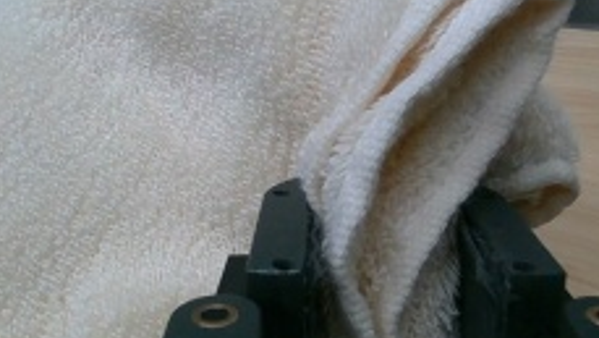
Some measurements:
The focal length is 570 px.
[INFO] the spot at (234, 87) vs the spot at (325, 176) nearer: spot at (325, 176)
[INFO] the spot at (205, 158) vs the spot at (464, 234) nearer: spot at (464, 234)
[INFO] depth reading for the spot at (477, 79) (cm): 8.6
